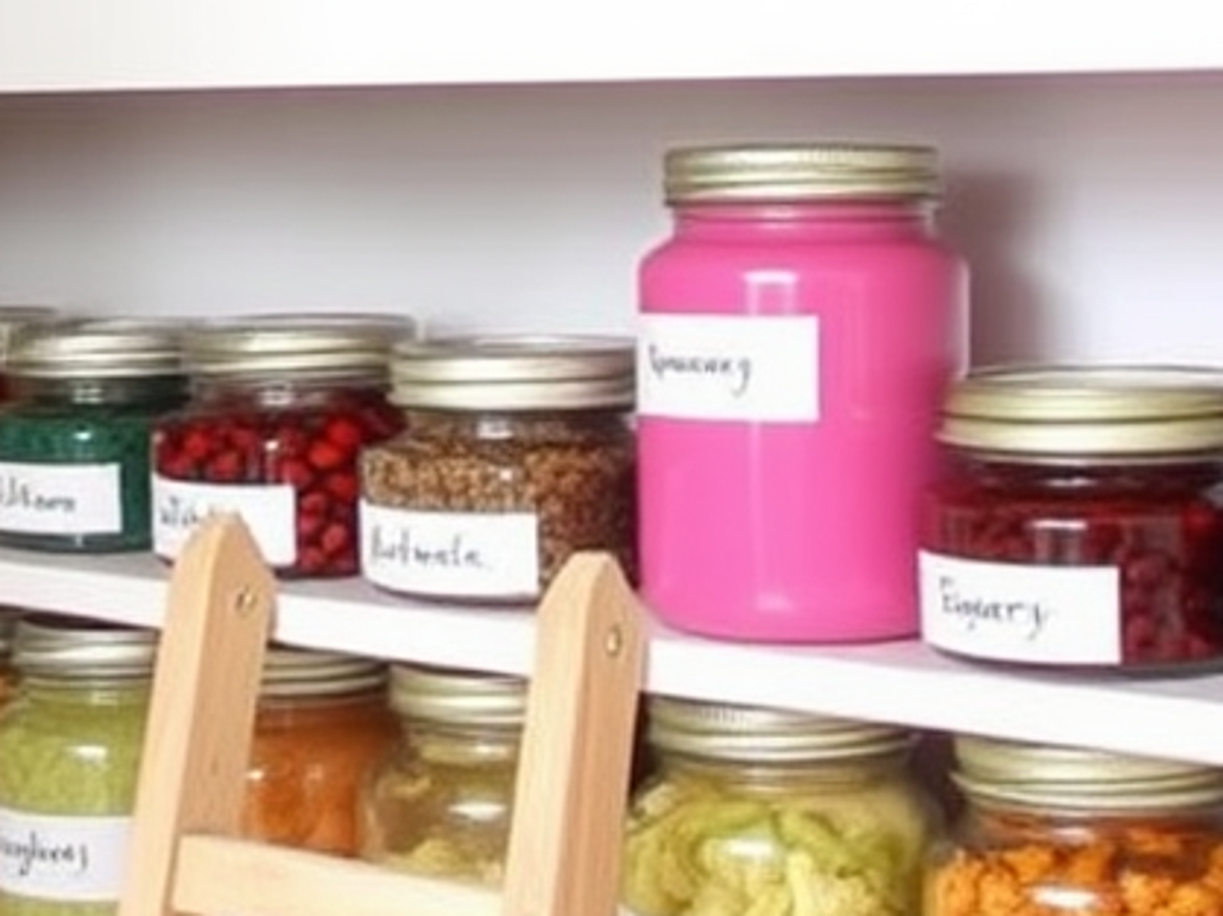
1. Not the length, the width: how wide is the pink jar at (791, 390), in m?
0.08 metres
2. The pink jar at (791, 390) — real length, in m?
0.14 metres
